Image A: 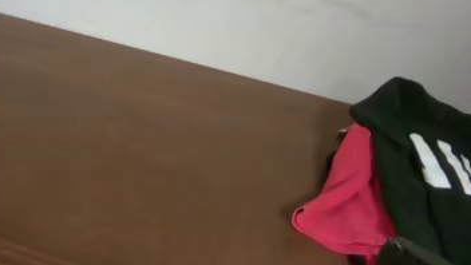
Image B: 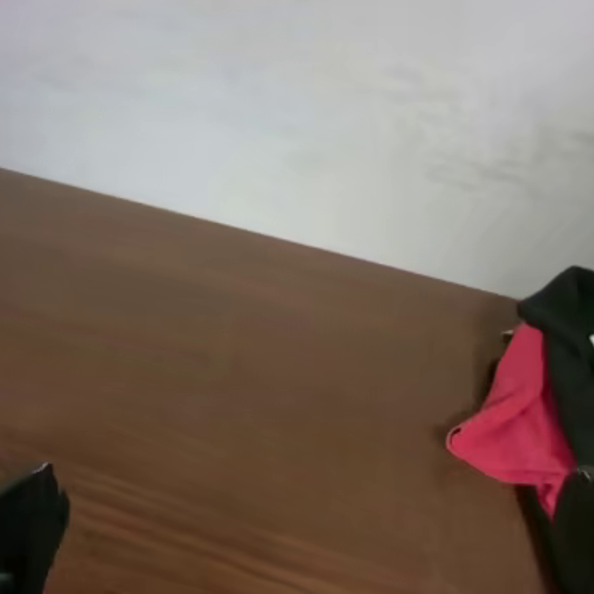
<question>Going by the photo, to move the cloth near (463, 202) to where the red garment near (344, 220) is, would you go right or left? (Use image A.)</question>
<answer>left</answer>
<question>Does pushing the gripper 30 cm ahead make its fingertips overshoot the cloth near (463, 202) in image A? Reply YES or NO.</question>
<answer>YES</answer>
